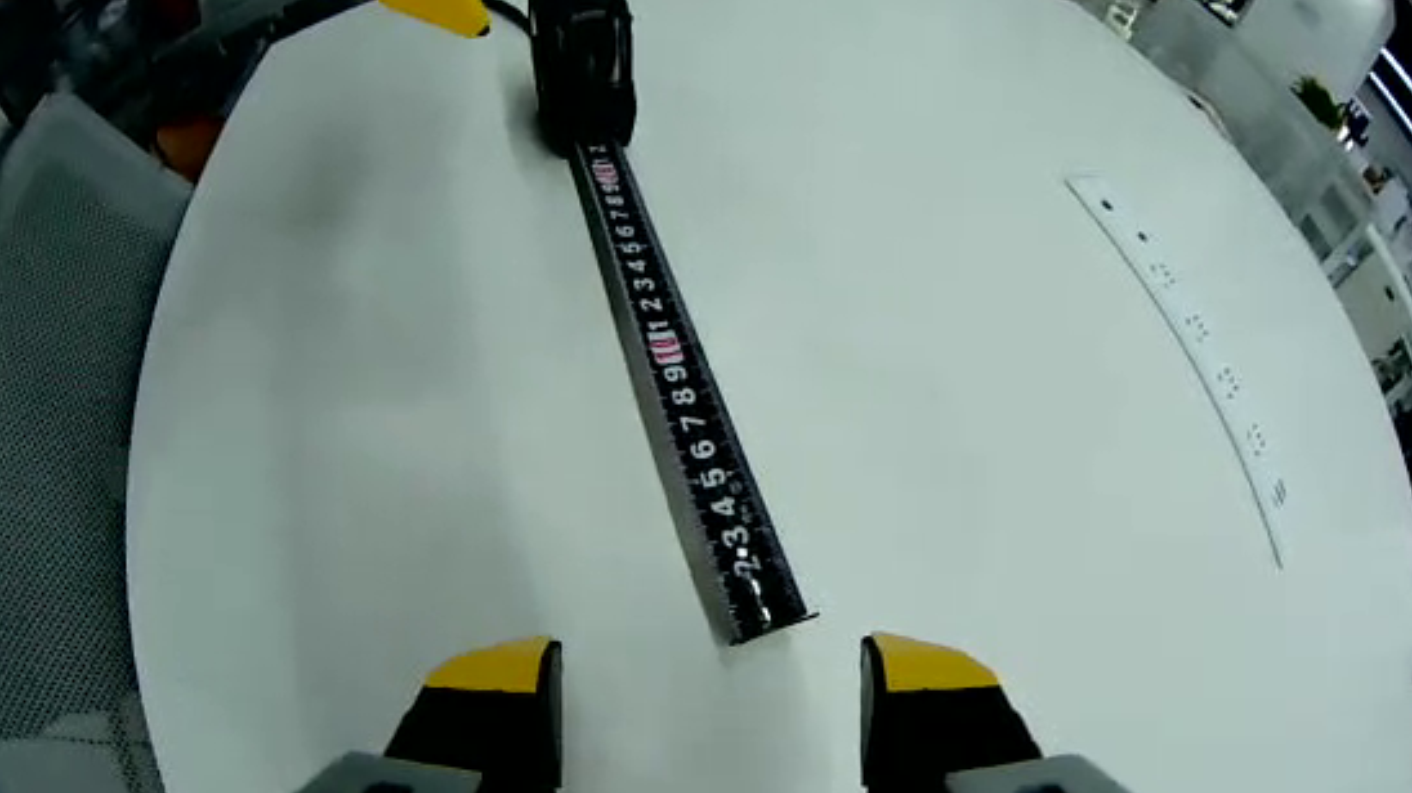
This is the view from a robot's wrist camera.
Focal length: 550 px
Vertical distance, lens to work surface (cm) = 17.4
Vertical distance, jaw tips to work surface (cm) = 3.5
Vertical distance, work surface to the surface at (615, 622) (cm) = 0.0
